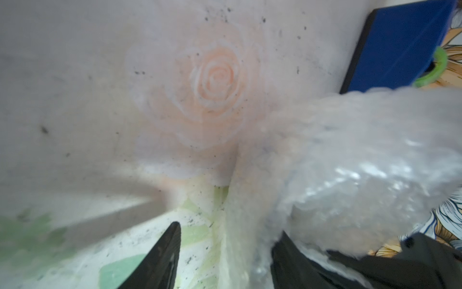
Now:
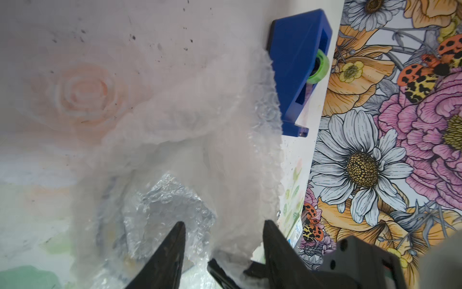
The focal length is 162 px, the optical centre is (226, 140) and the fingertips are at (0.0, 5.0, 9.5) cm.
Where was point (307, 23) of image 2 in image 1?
[435, 6]
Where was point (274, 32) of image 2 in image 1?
[372, 24]
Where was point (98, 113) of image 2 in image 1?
[221, 103]
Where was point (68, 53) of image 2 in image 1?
[213, 33]
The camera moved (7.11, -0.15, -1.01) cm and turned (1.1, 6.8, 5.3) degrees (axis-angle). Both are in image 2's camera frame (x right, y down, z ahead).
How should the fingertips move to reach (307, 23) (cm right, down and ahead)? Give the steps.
Same point in image 1: (435, 6)
Lens distortion: small
Corrected for the turn = (435, 6) rotated by (-1.1, -6.8, -5.3) degrees = (377, 12)
Parallax in x = 377 - 307 = 70 px
Pixels from centre = 377 - 226 = 151 px
Depth = (focal length × move right - pixels from centre × move ahead) / parallax = (162 × 7.11 - 151 × (-1.01)) / 70 = (1151.82 - (-152.51)) / 70 = 1304.33 / 70 = 18.6 cm
Right of the camera ≈ 9.4 cm
Down from the camera ≈ -12.6 cm
From the fingertips = (right, down, depth) - fingertips = (9.4, -12.6, 18.6) - (0.0, 5.0, 9.5) = (9.4, -17.6, 9.1) cm
Is that point where the fingertips would close? no
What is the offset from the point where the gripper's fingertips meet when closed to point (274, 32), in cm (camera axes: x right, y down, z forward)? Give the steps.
Same point in image 1: (372, 24)
Lens distortion: small
Corrected for the turn = (372, 24) rotated by (-1.1, -6.8, -5.3) degrees = (329, 28)
Parallax in x = 329 - 274 = 55 px
Pixels from centre = 329 - 226 = 103 px
Depth = (focal length × move right - pixels from centre × move ahead) / parallax = (162 × 7.11 - 103 × (-1.01)) / 55 = (1151.82 - (-104.03)) / 55 = 1255.85 / 55 = 22.8 cm
Right of the camera ≈ 6.7 cm
Down from the camera ≈ -14.2 cm
From the fingertips = (right, down, depth) - fingertips = (6.7, -14.2, 22.8) - (0.0, 5.0, 9.5) = (6.7, -19.2, 13.3) cm
Is that point where the fingertips would close? no
